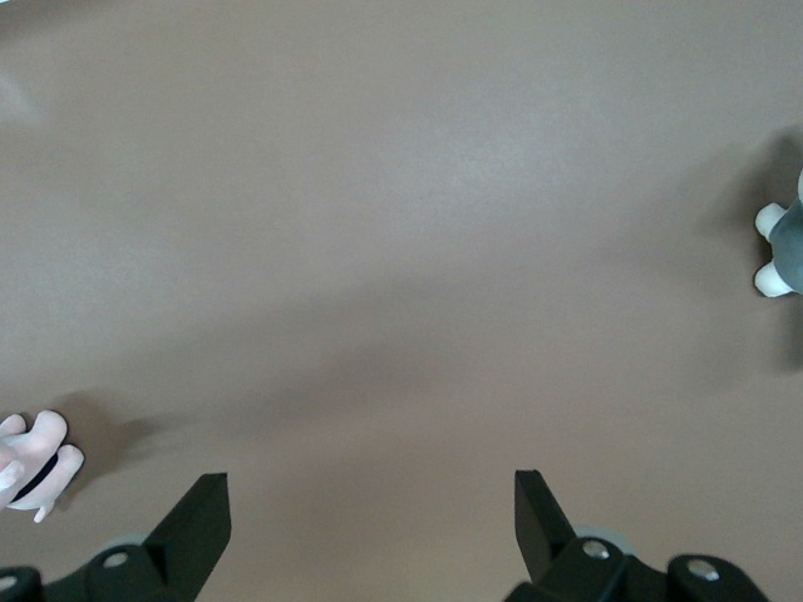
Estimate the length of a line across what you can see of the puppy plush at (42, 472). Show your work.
Real span ≈ 15.2 cm
Edges: (42, 411), (42, 521)
Span in pixels = 521 - 411 = 110 px
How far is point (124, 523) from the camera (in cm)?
68.2
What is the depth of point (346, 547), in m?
0.679
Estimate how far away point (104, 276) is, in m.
0.622
